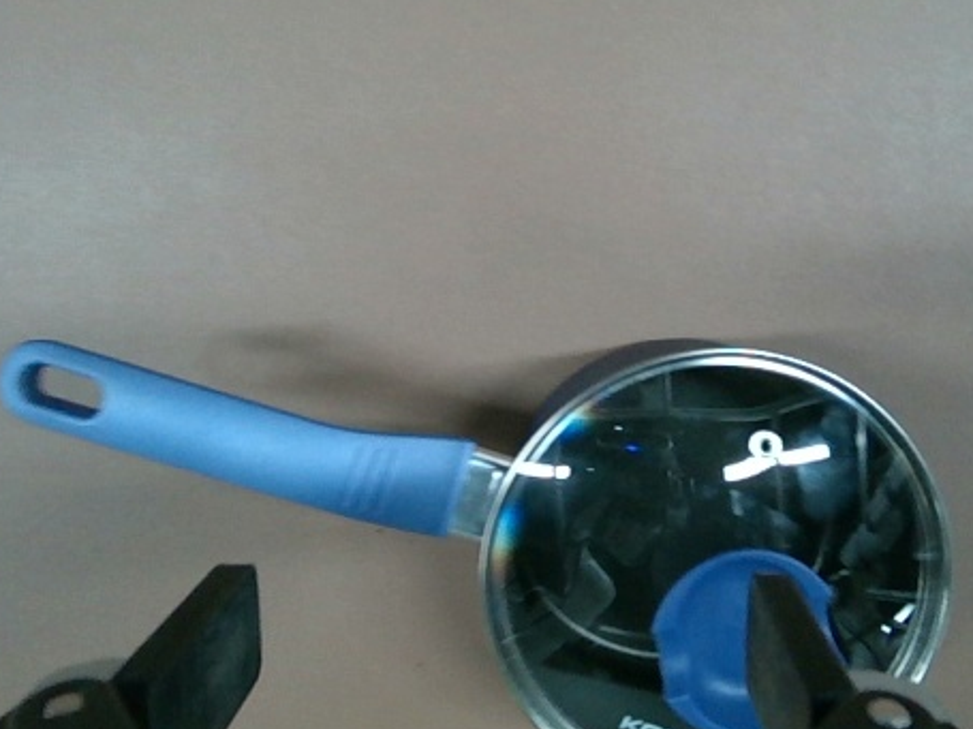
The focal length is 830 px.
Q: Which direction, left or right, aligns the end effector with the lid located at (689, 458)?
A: The lid located at (689, 458)? right.
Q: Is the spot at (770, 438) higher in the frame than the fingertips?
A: Yes.
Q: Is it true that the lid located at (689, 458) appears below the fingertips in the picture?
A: No.
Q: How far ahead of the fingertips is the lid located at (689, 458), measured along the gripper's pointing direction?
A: About 16.5cm.
